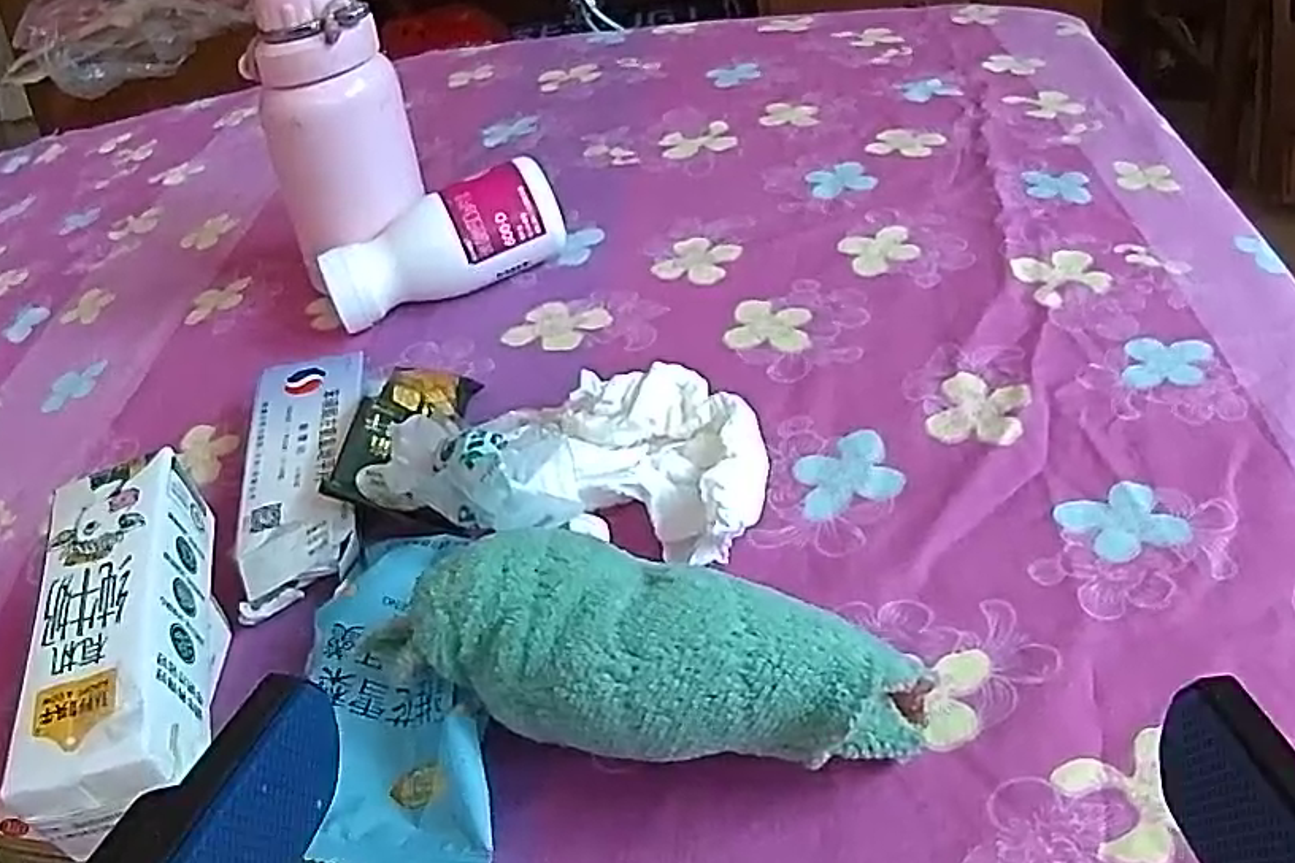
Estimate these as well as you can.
Let's figure out how wide the green towel located at 587,646 is. Report lengths in cm. Answer in JSON.

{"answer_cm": 4.6}

Measure the green towel located at 587,646 for me, longest side. Report lengths in cm. Answer in JSON.

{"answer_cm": 12.5}

Depth of the carton located at 130,640 from the viewer? Report lengths in cm. Answer in JSON.

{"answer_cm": 20.6}

How much distance separates the camera from the green towel located at 587,646? Report lengths in cm. Answer in JSON.

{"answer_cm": 21.2}

